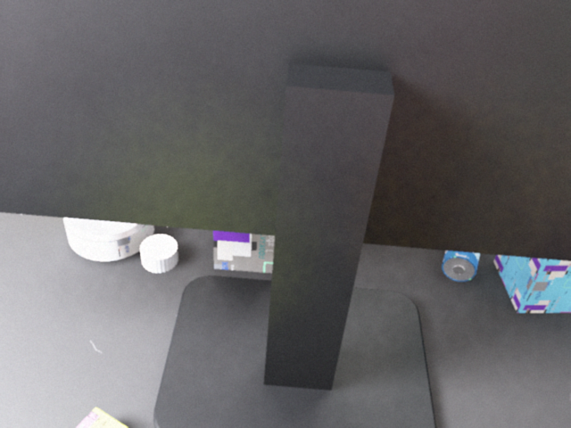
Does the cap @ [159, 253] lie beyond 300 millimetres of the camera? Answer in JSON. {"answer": true}
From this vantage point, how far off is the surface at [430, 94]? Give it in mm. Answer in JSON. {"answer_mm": 327}
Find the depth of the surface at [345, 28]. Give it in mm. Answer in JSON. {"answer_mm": 304}
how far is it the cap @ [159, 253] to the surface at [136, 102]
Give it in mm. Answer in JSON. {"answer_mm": 252}
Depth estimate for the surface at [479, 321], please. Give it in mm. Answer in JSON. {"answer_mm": 554}
